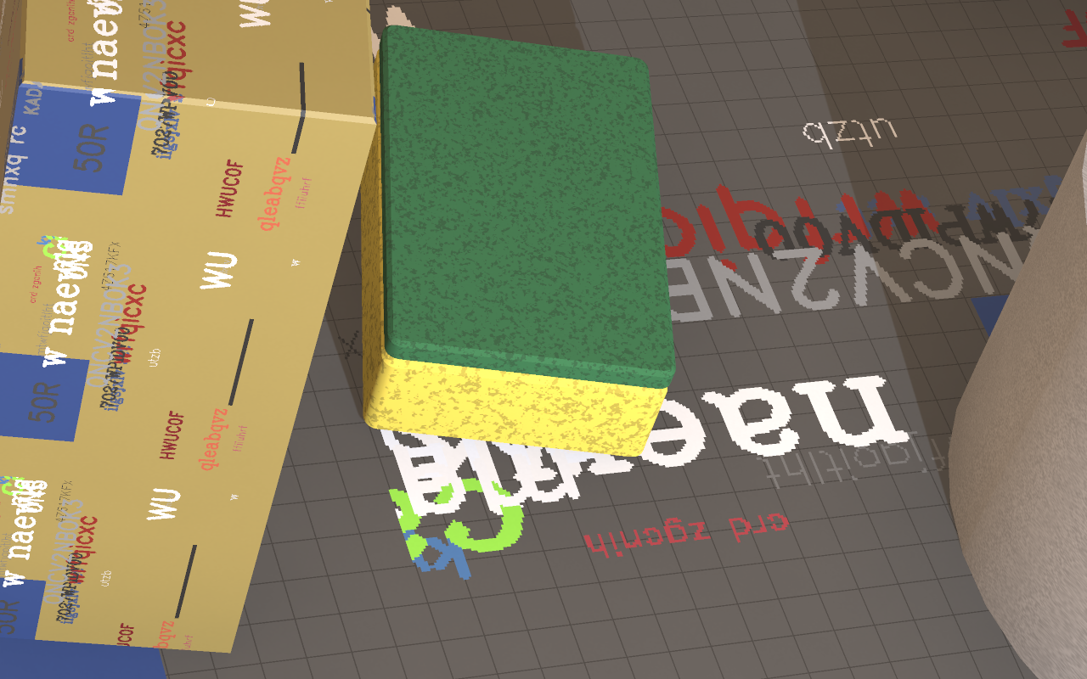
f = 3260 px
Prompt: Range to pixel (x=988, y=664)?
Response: Roughly 0.711 m from the viewpoint.

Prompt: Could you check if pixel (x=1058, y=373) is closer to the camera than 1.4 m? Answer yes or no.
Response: yes

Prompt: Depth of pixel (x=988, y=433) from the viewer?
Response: Approximately 0.717 m.

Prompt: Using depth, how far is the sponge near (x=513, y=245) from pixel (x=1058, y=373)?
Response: Close to 0.123 m.

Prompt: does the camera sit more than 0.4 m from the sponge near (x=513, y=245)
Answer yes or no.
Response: yes

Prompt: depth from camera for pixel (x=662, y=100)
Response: It's about 0.802 m away.

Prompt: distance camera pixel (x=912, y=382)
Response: It's 0.760 m away.

